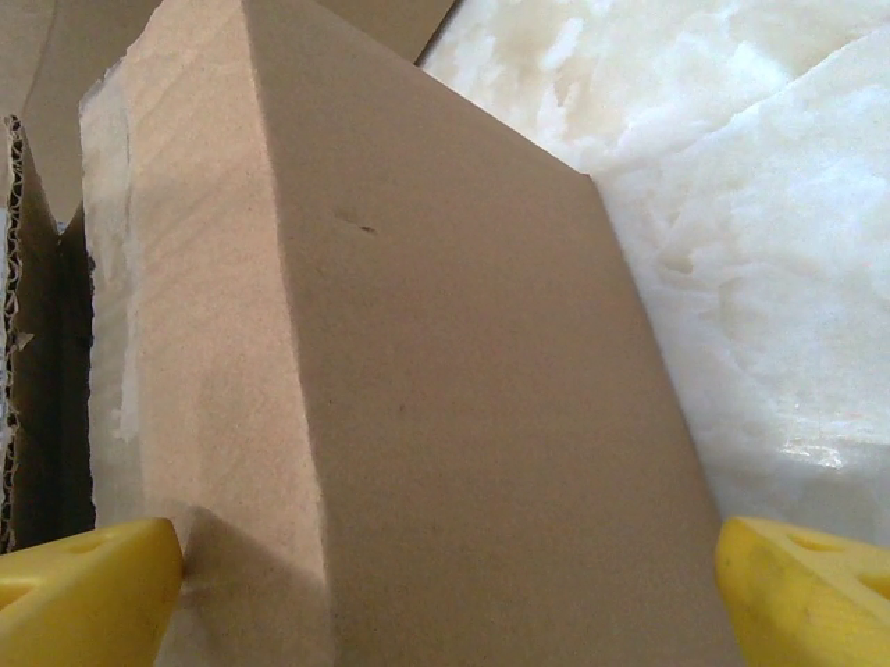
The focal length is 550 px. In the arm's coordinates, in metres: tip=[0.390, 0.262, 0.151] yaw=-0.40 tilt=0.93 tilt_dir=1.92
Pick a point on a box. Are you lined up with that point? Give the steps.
Box: at (378, 375)
Where the gripper would land if lowered straight down: (449, 545)
Error right in the picture ≈ -0.007 m
Error up in the picture ≈ 0.029 m
Picture right, in the arm's axes = (cos(yaw), sin(yaw)) = (cos(-0.40), sin(-0.40)) = (0.921, -0.389)
Picture up, in the arm's axes = (-sin(yaw), cos(yaw)) = (0.389, 0.921)
Move = error right · picture right + error up · picture up = -0.007 · (0.921, -0.389) + 0.029 · (0.389, 0.921) = (0.005, 0.029) m
Goal = tip + move = (0.390, 0.262) + (0.005, 0.029) = (0.395, 0.291) m
Length of the move = √(0.005² + 0.029²) = 0.029 m
Lined up (within 0.02 m)? 0.029 ≥ 0.02, so no
